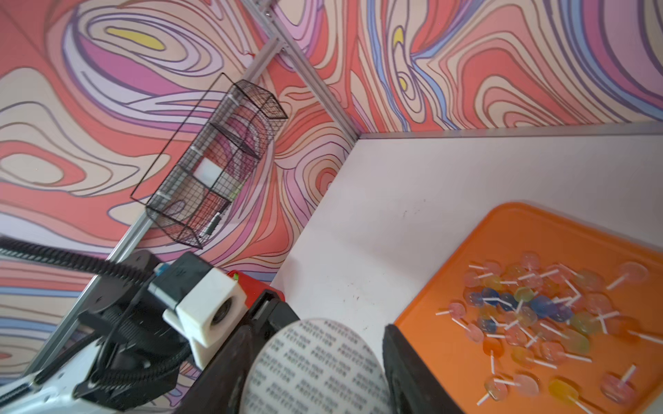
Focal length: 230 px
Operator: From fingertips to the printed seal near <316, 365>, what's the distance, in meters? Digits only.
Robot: 0.021
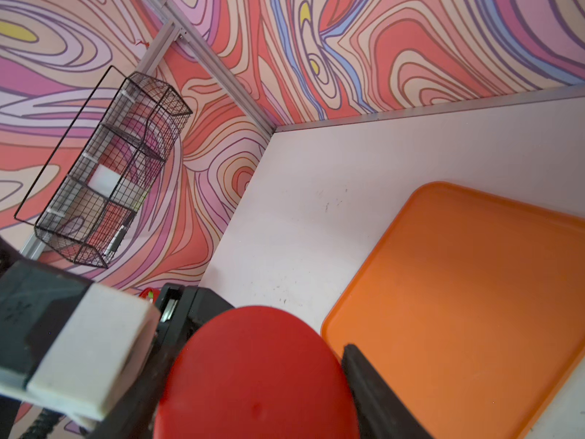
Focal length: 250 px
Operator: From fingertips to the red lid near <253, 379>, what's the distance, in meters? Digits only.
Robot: 0.018
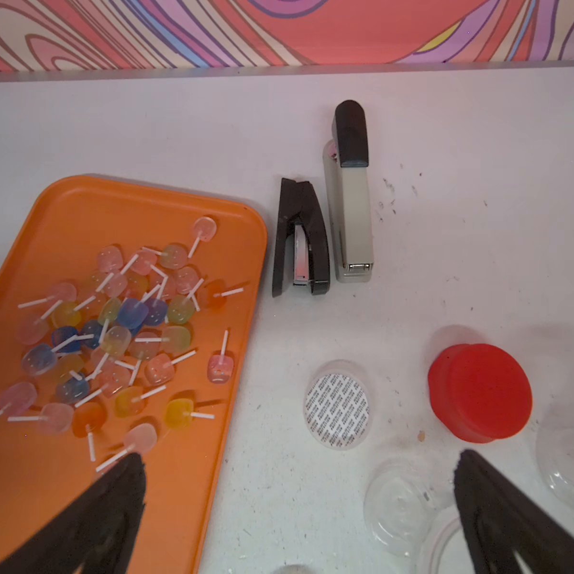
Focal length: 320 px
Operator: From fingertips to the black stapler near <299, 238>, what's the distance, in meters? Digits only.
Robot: 0.213
